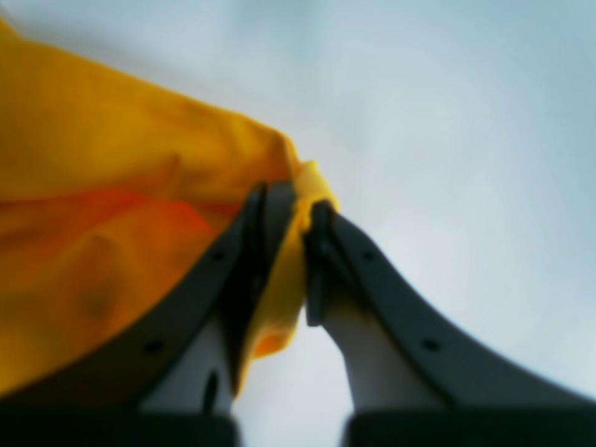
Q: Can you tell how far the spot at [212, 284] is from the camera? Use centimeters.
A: 7.4 cm
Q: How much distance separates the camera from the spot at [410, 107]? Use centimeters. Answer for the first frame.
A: 20.2 cm
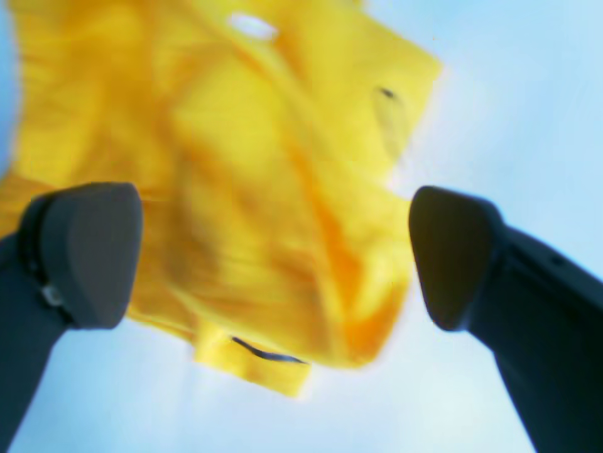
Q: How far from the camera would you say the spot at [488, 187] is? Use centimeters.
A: 27.0 cm
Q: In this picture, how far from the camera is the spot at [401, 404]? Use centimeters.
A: 25.4 cm
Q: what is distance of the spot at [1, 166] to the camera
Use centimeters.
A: 23.8 cm
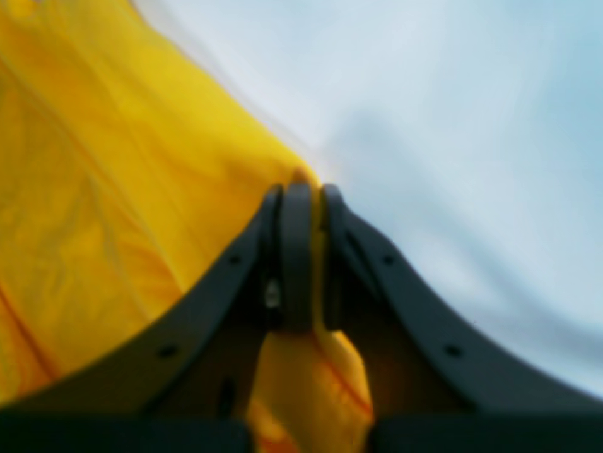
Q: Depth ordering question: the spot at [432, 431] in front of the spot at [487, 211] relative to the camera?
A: Yes
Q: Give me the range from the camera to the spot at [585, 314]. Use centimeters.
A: 12.2 cm
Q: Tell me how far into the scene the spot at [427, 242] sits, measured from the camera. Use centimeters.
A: 13.7 cm
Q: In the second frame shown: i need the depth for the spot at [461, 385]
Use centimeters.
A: 25.7 cm
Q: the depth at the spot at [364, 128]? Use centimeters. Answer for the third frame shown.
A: 13.9 cm
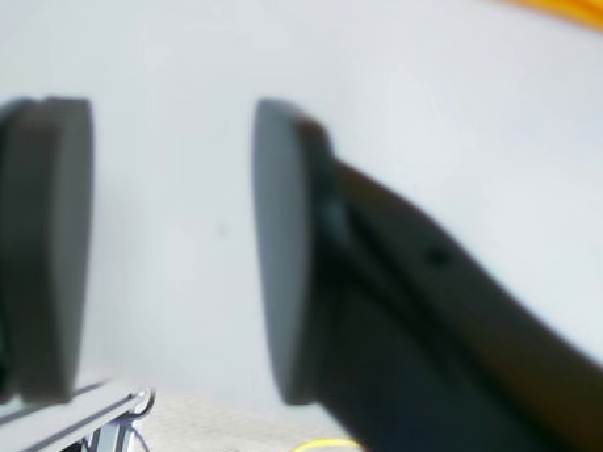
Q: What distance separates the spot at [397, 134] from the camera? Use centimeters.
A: 21.8 cm
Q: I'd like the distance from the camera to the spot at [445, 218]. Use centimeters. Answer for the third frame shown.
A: 13.5 cm
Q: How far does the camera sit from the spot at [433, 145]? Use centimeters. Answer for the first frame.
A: 20.5 cm
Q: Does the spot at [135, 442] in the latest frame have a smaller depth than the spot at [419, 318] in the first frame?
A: No
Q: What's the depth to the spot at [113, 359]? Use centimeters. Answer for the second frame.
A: 24.4 cm
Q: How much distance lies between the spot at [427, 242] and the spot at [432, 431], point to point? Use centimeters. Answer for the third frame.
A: 10.6 cm
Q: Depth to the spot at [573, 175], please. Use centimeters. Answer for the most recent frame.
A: 22.6 cm
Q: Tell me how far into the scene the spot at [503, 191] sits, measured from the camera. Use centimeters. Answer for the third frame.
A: 12.8 cm
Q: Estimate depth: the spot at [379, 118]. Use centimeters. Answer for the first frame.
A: 20.0 cm
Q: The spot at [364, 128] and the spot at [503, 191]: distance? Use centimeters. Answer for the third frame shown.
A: 5.9 cm
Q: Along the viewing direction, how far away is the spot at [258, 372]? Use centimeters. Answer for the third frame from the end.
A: 24.7 cm
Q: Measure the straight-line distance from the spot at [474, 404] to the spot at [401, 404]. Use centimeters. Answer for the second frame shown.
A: 5.2 cm
